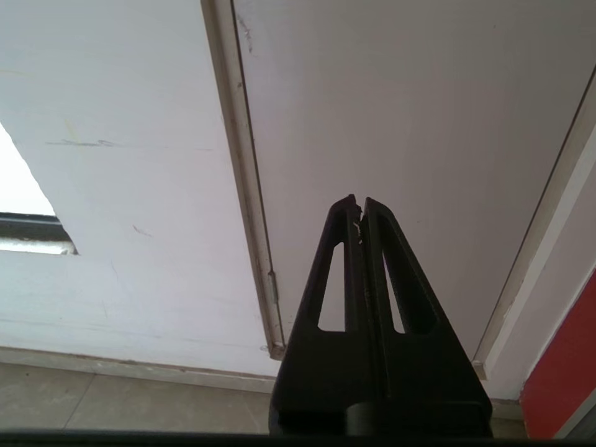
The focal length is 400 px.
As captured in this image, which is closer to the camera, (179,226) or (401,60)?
(401,60)

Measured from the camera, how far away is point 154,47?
59.2cm

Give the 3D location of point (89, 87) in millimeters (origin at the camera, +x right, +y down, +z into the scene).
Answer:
(-322, -211, 650)

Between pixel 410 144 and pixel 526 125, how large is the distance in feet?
0.575

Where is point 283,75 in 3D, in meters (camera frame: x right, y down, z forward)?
(-0.022, -0.224, 0.619)

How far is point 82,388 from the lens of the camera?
1238 mm

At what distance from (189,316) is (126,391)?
0.411m

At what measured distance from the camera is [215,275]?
2.942 feet

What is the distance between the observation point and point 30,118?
0.707 metres

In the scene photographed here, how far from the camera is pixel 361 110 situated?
632mm

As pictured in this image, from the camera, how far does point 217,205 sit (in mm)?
764

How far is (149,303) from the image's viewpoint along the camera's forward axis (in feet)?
3.287

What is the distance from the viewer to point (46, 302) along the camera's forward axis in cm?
107.7

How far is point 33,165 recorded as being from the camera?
0.772 m

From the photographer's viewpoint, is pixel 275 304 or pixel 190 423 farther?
pixel 190 423

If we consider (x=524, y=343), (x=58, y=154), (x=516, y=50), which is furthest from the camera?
(x=524, y=343)

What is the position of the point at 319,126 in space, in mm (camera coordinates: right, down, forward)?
(35, -157, 662)

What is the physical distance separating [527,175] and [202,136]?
0.540m

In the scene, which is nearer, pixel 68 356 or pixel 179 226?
pixel 179 226

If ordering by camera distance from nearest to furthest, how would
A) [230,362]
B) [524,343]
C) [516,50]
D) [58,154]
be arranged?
[516,50] → [58,154] → [524,343] → [230,362]

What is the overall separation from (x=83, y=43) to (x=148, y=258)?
1.448 feet

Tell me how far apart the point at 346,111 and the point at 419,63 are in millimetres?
128

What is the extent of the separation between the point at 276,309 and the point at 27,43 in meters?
0.694
